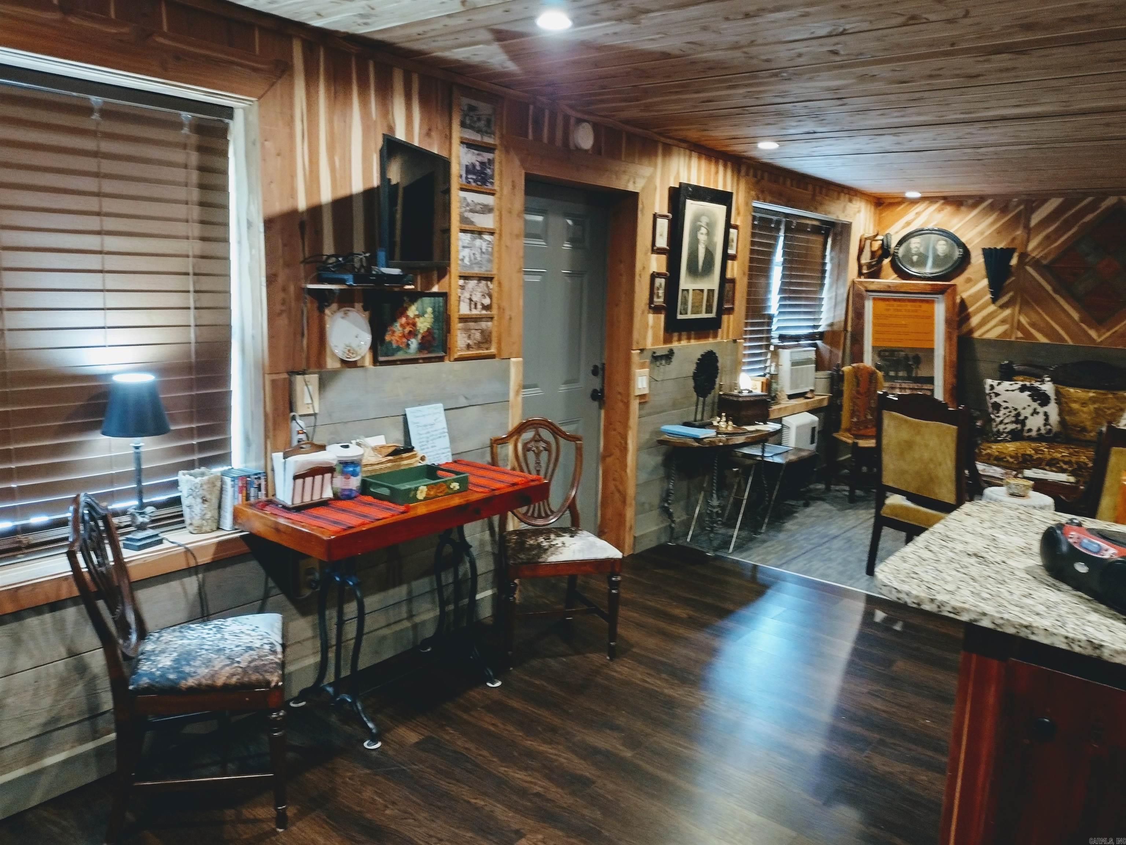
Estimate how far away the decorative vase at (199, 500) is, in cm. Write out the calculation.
Edge pixels: (198, 468), (206, 533)
True size ≈ 22.2 cm
Size in the image = √((206 - 198)² + (533 - 468)²) = 65 px
Focal length ≈ 880 px
Distance = focal length · true size / size in the image = 880 · 22.2 / 65 = 300.6 cm
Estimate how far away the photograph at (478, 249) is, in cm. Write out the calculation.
Edge pixels: (476, 231), (476, 271)
True size ≈ 17.1 cm
Size in the image = 271 - 231 = 40 px
Distance = focal length · true size / size in the image = 880 · 17.1 / 40 = 376.2 cm
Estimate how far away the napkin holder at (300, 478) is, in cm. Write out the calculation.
Edge pixels: (272, 470), (334, 470)
True size ≈ 21.5 cm
Size in the image = 334 - 272 = 62 px
Distance = focal length · true size / size in the image = 880 · 21.5 / 62 = 305.2 cm
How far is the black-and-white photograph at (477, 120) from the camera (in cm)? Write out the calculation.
Edge pixels: (476, 99), (476, 140)
True size ≈ 16.9 cm
Size in the image = 140 - 99 = 41 px
Distance = focal length · true size / size in the image = 880 · 16.9 / 41 = 362.7 cm
